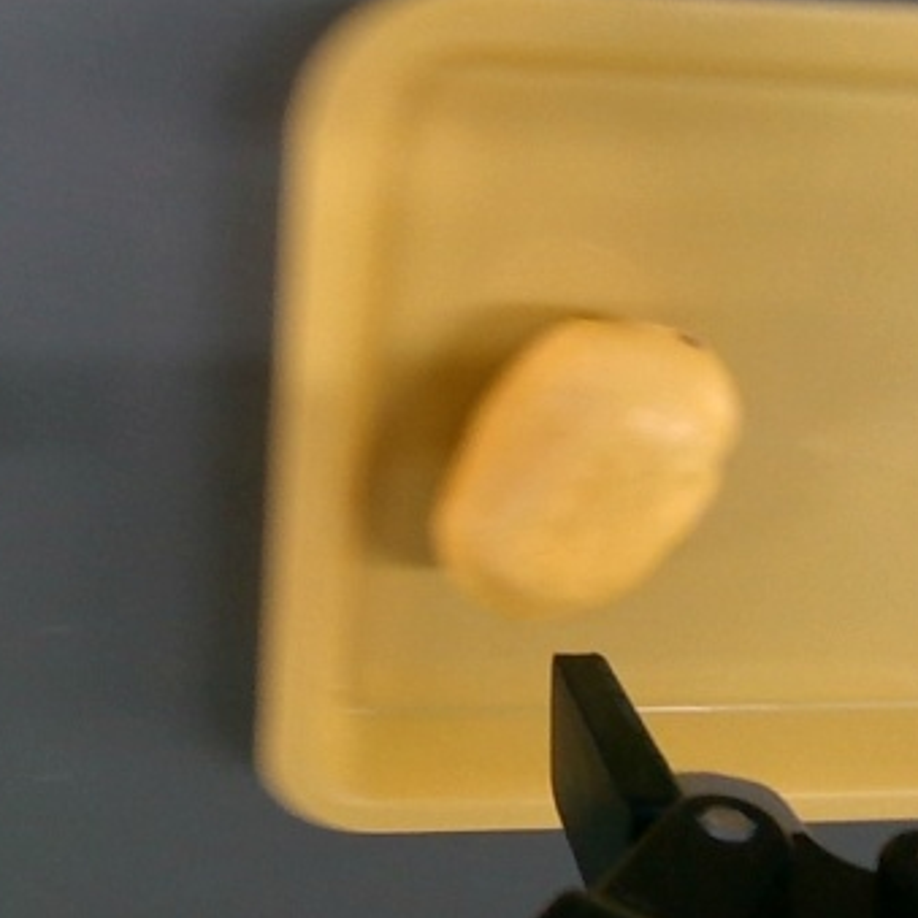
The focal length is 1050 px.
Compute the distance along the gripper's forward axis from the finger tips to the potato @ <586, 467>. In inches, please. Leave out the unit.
3.8

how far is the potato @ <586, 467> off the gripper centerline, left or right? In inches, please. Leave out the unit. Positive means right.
3.0

